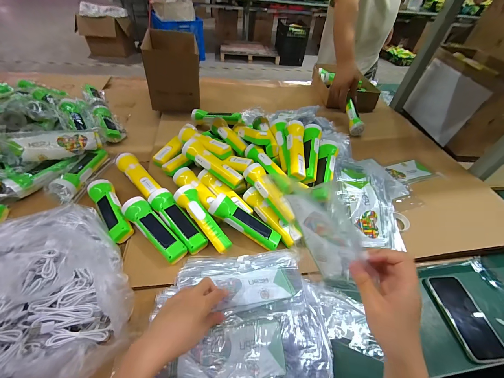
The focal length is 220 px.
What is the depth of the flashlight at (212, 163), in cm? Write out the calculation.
Opposite edges: (185, 143), (240, 187)
Physical size: about 17.7 cm
Size in the image = sqrt((240 - 185)^2 + (187 - 143)^2) = 70 px
Distance from the camera = focal length * physical size / size in the image = 220 * 17.7 / 70 = 55.6 cm
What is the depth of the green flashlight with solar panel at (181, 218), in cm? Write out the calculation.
Opposite edges: (153, 191), (201, 249)
Physical size: about 16.6 cm
Size in the image = sqrt((201 - 153)^2 + (249 - 191)^2) = 75 px
Distance from the camera = focal length * physical size / size in the image = 220 * 16.6 / 75 = 48.7 cm
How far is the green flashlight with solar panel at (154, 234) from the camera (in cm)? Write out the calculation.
Opposite edges: (127, 200), (183, 257)
Physical size: about 16.4 cm
Size in the image = sqrt((183 - 127)^2 + (257 - 200)^2) = 80 px
Distance from the camera = focal length * physical size / size in the image = 220 * 16.4 / 80 = 45.1 cm
